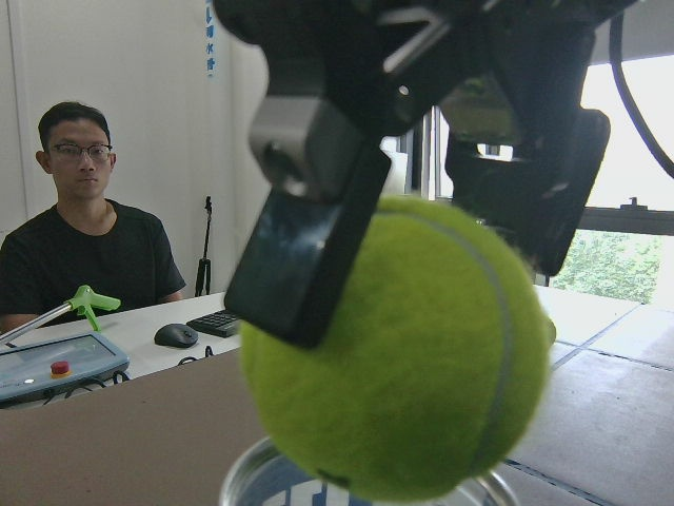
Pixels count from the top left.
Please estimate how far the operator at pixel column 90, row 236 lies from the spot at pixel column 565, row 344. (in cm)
122.5 centimetres

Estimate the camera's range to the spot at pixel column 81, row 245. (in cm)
135.2 centimetres

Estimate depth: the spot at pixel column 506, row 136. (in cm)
14.5 centimetres

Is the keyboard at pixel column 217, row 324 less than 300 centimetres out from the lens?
Yes

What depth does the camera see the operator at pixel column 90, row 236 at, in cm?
137.1 centimetres

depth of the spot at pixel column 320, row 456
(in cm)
11.7 centimetres

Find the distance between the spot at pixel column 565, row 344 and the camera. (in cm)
84.7 centimetres

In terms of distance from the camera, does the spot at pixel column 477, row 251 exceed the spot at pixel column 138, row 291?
No

